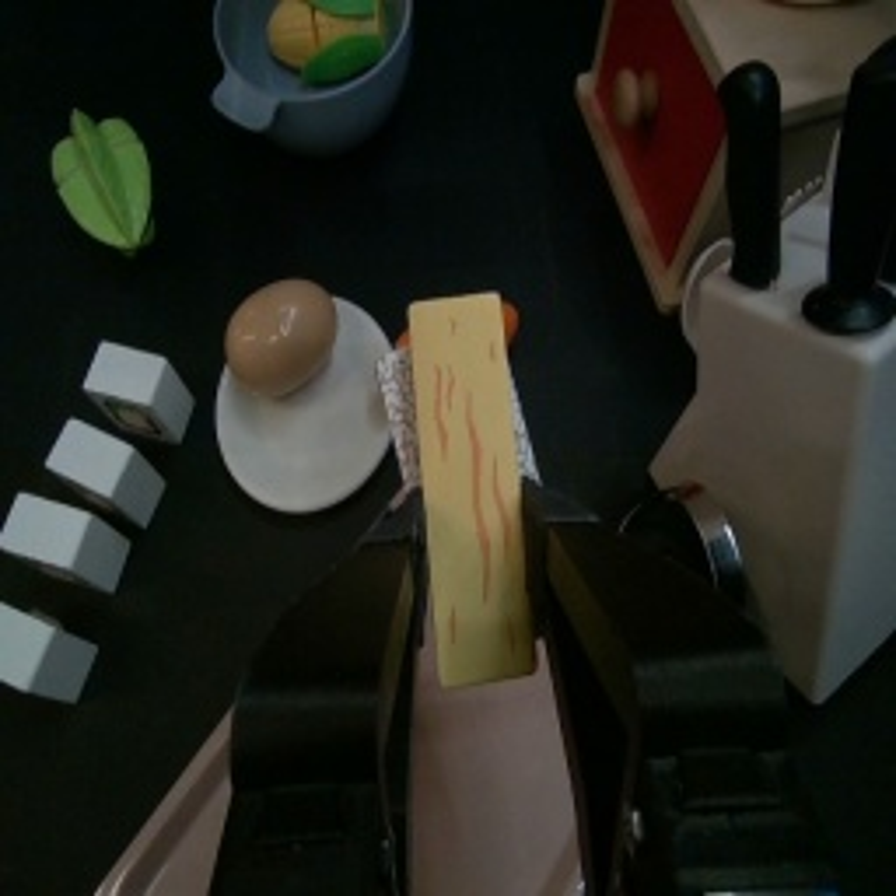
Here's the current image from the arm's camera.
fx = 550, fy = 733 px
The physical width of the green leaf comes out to 5.4 cm.
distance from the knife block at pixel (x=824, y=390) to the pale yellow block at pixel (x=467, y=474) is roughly 13.6 cm
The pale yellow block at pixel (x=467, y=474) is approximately 2.2 cm in width.
